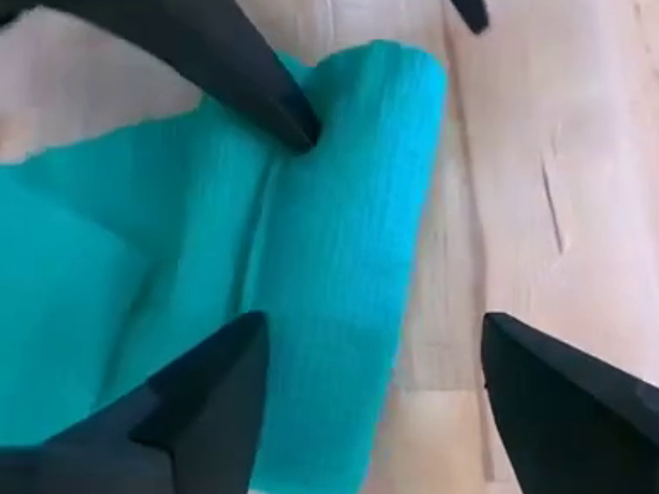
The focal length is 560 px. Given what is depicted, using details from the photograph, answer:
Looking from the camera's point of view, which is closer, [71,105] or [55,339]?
[55,339]

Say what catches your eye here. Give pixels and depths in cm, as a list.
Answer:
- rolled tube (358,255): 13.1 cm

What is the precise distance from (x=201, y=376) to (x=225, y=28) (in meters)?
0.089

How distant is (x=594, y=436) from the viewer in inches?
2.71

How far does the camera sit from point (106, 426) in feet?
0.208

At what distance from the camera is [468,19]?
0.123 m

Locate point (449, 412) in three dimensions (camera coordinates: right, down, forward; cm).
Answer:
(2.8, 3.9, 13.1)

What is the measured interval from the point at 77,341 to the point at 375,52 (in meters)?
0.112

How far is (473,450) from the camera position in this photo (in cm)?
12.8

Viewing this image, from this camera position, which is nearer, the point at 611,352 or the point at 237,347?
the point at 237,347

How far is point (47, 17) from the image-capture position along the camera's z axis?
18.7 cm

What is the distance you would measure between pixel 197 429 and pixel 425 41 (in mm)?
126

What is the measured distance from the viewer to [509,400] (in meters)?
0.092

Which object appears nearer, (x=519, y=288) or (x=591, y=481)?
(x=591, y=481)

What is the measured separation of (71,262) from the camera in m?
0.157

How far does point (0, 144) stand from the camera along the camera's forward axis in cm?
17.9

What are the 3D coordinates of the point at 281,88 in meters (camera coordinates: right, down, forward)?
(-0.012, -0.039, 0.136)
